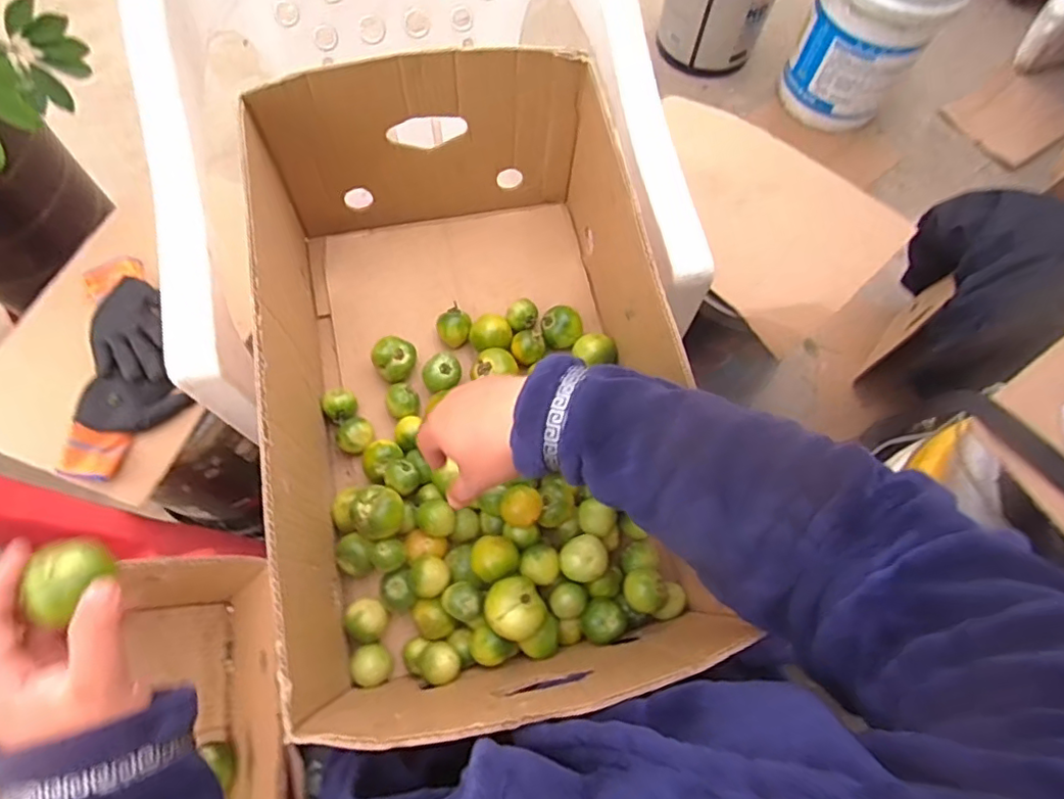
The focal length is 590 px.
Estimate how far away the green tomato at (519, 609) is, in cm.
50.6
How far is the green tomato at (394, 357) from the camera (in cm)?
62.3
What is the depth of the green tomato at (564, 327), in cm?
64.2
